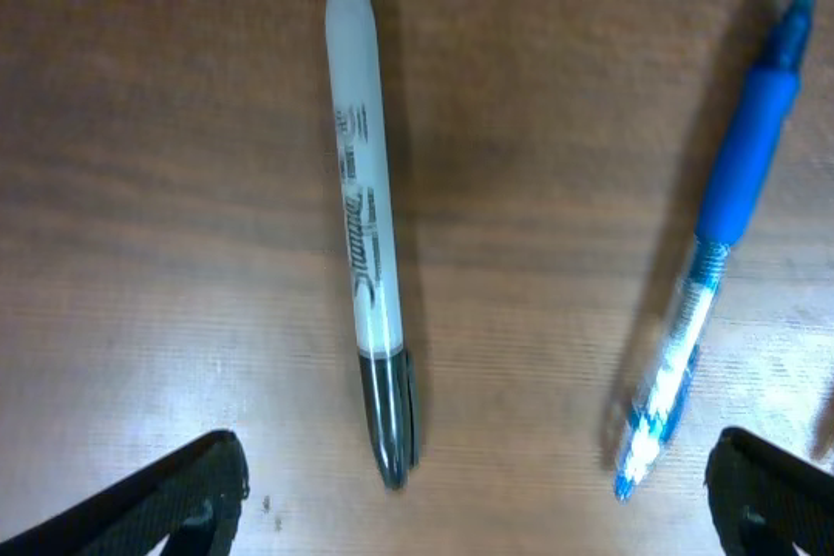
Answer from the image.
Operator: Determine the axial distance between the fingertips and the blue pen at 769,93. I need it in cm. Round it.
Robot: 5 cm.
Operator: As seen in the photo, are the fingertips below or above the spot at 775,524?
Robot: Above.
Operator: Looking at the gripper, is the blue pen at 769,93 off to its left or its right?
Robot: Right.
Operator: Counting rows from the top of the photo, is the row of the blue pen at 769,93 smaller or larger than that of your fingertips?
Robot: Smaller.
